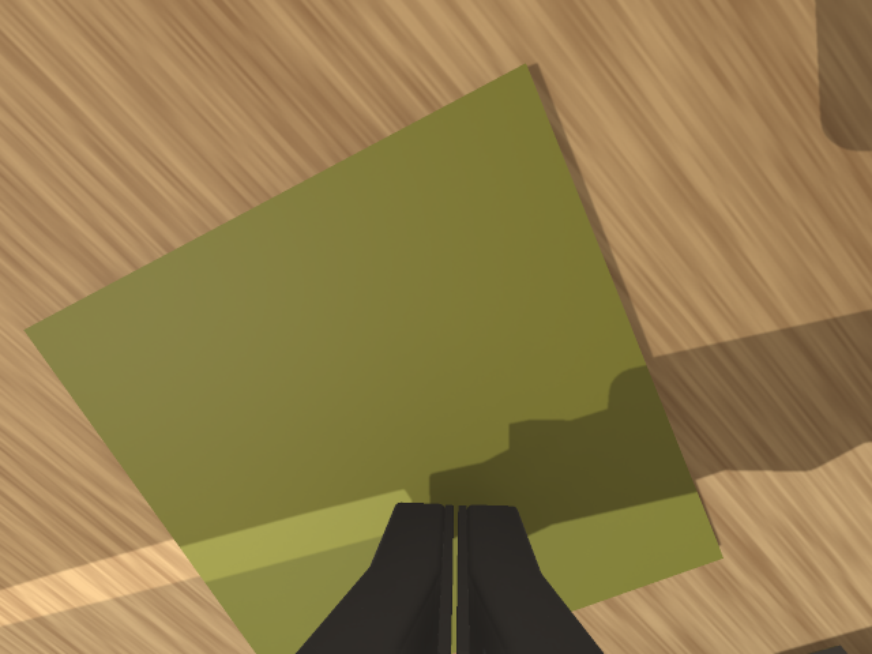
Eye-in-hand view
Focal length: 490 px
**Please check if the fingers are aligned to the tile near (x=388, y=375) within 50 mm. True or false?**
true

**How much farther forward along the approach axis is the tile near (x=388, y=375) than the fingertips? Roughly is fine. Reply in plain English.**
For the fingertips to be even with the tile near (x=388, y=375), the arm must advance 8 mm.

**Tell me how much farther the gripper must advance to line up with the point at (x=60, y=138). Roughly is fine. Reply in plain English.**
In the gripper's forward direction, the gap from the tips to the point at (x=60, y=138) measures 9 mm.

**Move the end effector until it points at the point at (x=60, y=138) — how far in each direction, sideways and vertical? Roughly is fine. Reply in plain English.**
Centering the claw on the point at (x=60, y=138) means moving it 75 mm left and 77 mm up.

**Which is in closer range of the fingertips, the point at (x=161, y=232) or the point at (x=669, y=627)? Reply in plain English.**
Measured against the point at (x=161, y=232) and the point at (x=669, y=627), the gripper tips sit closer to the point at (x=669, y=627).

